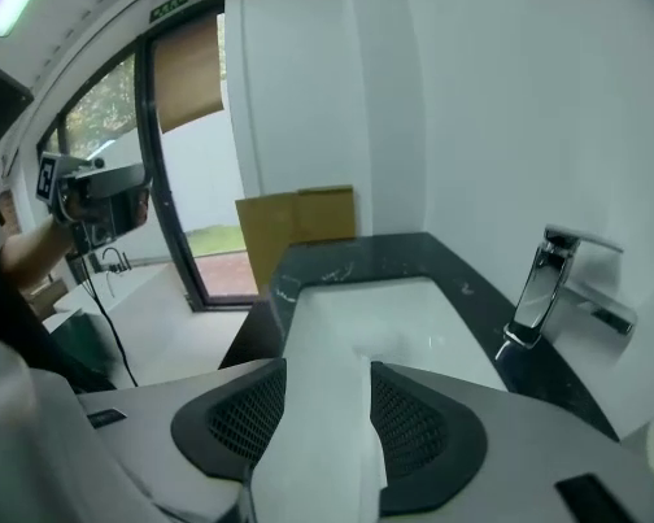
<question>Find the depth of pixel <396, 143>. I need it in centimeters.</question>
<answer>59.8</answer>
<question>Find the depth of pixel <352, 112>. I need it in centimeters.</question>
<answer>84.3</answer>
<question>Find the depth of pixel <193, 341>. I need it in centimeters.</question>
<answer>149.2</answer>
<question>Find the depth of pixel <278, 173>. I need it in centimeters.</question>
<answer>99.2</answer>
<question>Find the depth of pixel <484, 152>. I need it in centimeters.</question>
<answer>34.0</answer>
